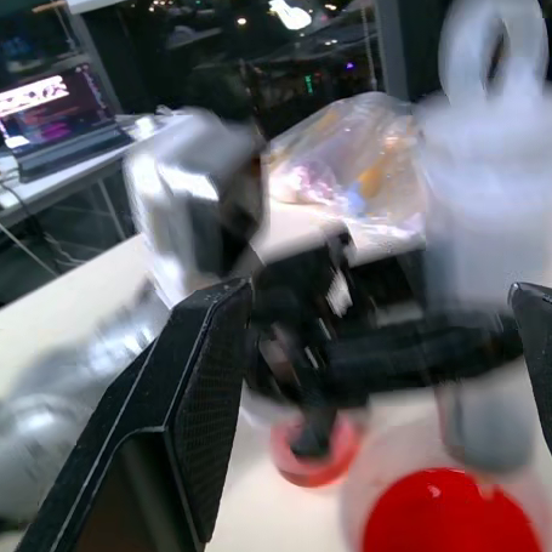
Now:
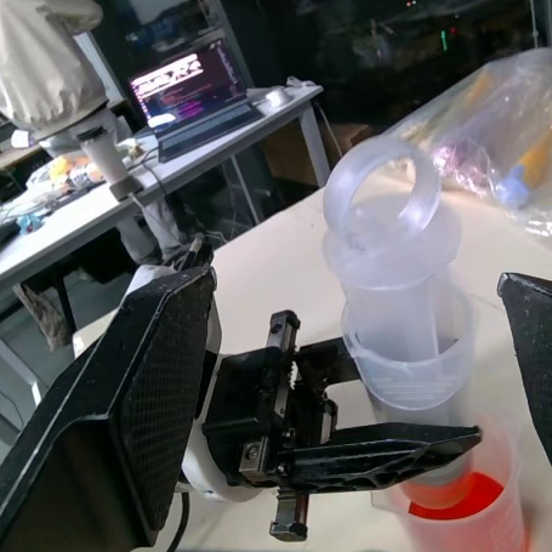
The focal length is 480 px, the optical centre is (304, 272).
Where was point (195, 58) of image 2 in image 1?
[60, 80]
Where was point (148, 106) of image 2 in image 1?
[6, 125]
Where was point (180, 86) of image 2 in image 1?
[43, 107]
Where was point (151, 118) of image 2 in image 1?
[9, 138]
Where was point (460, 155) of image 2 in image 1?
[312, 173]
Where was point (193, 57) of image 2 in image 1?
[57, 79]
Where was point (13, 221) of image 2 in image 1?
out of view
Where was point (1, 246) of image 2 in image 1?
out of view
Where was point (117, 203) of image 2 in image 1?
out of view
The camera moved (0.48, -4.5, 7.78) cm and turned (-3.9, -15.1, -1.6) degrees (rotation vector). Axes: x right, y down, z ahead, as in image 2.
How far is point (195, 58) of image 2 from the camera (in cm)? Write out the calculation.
Match in image 1: (60, 80)
Lens distortion: small
With the camera's turn undone = (60, 80) rotated by (3.9, 15.1, 1.6) degrees = (204, 56)
Disparity in x = 204 - 195 = 9 px, too small to triangulate
Depth ≈ 157.8 cm
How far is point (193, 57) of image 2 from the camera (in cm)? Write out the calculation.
Match in image 1: (57, 79)
Lens distortion: small
With the camera's turn undone = (57, 79) rotated by (3.9, 15.1, 1.6) degrees = (202, 55)
Disparity in x = 202 - 193 = 9 px, too small to triangulate
Depth ≈ 157.8 cm
